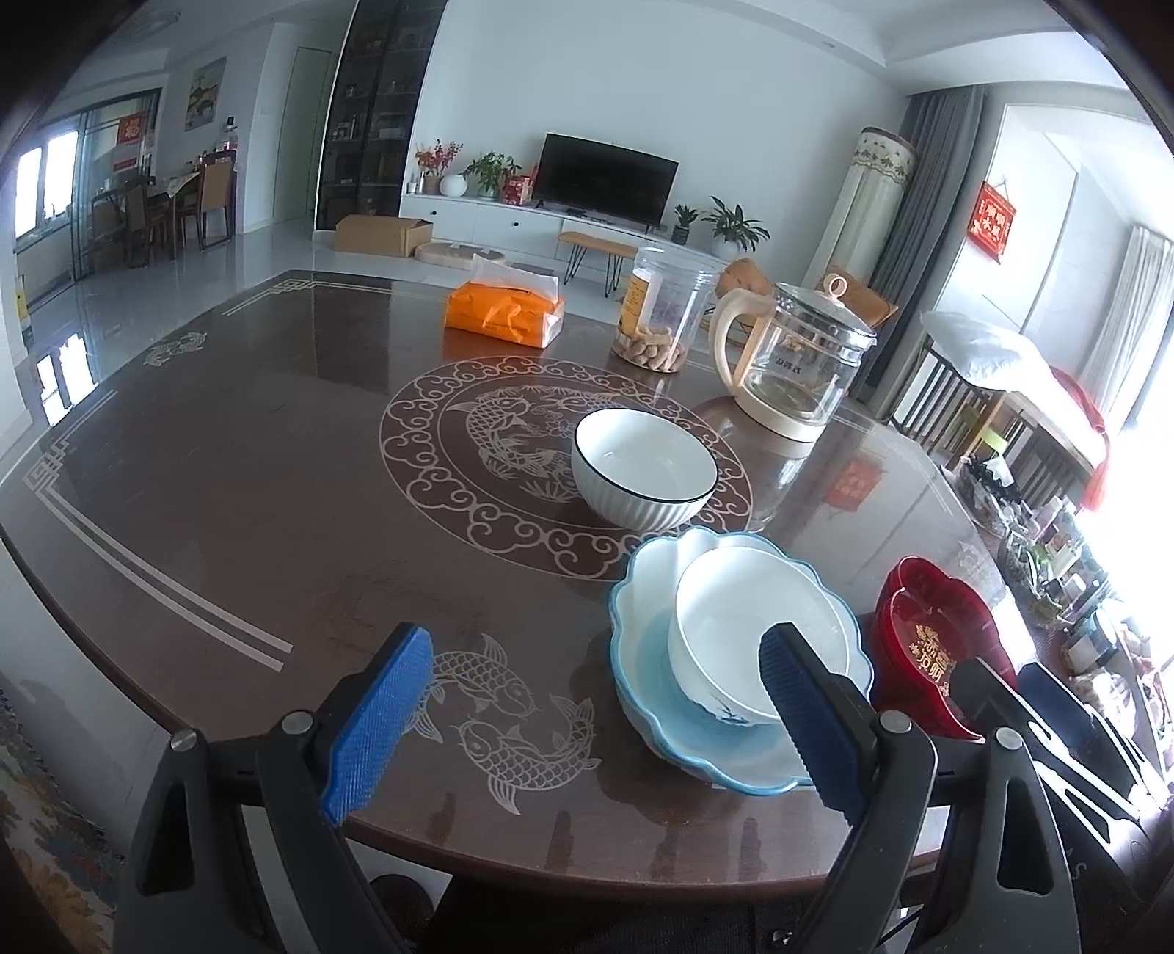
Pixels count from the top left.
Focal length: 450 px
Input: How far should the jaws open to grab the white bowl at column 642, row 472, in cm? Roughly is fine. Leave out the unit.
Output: 10
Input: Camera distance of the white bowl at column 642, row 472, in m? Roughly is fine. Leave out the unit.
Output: 0.36
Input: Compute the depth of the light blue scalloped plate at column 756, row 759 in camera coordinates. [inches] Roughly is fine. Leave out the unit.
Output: 9
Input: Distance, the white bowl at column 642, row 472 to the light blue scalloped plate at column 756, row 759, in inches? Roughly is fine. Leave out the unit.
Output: 9
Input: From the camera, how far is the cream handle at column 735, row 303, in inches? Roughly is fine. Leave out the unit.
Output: 20
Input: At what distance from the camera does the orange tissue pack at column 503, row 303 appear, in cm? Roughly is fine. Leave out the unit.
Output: 53
